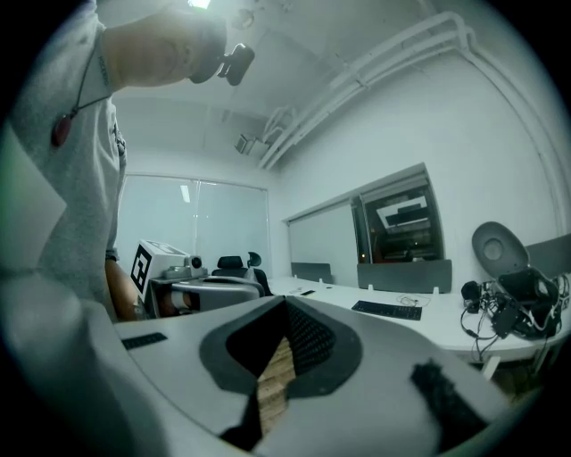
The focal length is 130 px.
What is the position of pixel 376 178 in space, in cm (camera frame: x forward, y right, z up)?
(108.0, 84.8, 48.2)

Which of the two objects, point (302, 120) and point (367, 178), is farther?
point (302, 120)

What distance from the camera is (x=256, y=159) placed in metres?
2.327

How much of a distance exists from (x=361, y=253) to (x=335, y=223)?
0.500 m

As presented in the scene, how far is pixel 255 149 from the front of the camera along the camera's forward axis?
2.128 m

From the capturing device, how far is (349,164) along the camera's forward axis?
132.4 cm

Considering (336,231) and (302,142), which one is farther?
(302,142)

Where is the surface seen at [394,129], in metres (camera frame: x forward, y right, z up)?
(0.879, 1.012, 0.932)

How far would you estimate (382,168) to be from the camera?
40.54 inches

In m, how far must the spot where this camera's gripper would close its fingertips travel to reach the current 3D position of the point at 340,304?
1.047

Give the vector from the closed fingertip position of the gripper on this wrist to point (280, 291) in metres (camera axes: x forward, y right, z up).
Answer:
(1.329, -0.062, -0.649)

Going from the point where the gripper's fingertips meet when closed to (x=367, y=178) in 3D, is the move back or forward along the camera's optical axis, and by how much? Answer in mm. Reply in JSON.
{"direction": "forward", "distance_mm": 1054}

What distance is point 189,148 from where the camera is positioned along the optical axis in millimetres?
1710

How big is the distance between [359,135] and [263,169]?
1.721 metres

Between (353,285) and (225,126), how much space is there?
3314mm

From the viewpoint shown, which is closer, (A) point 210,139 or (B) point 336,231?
(B) point 336,231

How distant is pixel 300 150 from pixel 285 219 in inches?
47.28

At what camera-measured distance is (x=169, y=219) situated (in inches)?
58.89

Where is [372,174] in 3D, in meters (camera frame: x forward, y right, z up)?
(1.113, 0.825, 0.528)

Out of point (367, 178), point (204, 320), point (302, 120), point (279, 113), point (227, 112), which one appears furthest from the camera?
point (227, 112)

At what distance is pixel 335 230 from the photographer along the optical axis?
1637mm

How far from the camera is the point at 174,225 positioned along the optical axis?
1520 mm

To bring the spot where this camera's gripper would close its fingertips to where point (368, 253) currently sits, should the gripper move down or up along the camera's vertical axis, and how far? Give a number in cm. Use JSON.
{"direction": "down", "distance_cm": 20.4}

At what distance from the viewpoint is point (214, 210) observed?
184.7 cm

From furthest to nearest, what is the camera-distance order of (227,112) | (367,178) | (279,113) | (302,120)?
(227,112), (279,113), (302,120), (367,178)

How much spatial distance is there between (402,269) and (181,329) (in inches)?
50.23

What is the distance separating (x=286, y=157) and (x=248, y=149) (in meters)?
0.719
